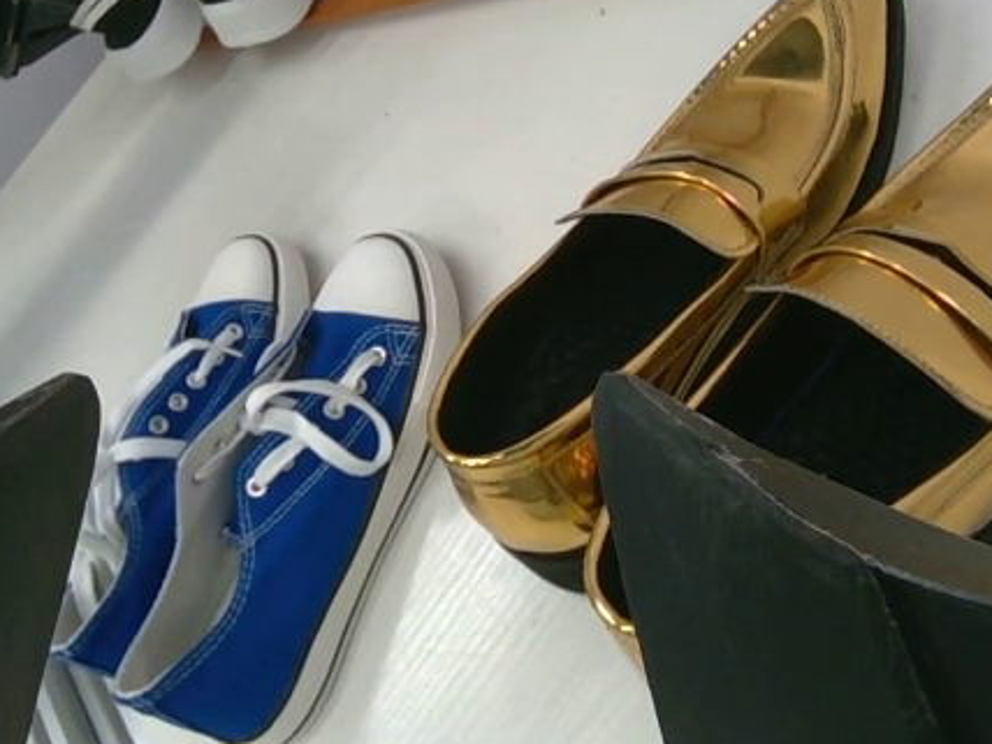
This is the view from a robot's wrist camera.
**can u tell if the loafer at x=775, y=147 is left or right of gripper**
Right.

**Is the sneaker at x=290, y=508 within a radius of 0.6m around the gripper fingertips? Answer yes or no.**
Yes.

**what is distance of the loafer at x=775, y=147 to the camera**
0.345m.

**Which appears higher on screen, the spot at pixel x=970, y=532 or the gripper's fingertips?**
The gripper's fingertips.

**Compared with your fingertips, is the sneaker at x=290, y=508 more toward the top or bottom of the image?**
Bottom.

